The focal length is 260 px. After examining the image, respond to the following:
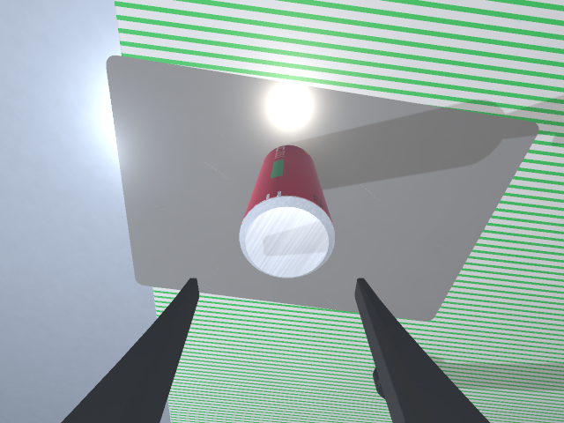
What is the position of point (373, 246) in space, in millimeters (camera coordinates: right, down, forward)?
(105, 40, 296)

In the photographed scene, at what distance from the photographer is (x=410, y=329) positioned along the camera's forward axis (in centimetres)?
35.3

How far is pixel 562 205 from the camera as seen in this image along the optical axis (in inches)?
10.57

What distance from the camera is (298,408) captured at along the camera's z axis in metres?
0.444

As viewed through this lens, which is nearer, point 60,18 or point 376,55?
point 376,55

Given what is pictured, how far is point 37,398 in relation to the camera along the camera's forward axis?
189.4 cm

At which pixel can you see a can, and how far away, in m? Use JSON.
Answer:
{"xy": [287, 217], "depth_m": 0.132}

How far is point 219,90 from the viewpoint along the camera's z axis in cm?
22.9

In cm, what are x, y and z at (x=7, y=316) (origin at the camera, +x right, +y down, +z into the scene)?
(-161.6, 62.0, 152.2)

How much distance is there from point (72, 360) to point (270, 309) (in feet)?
6.836

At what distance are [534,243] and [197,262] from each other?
38.6cm

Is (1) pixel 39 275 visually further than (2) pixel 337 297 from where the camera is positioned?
Yes

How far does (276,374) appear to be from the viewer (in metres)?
0.406

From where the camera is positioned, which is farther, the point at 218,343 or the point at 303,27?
the point at 218,343

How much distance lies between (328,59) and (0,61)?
4.416 feet

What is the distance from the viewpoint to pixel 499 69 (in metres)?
0.217

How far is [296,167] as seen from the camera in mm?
179

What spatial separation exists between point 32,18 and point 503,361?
154.4 centimetres
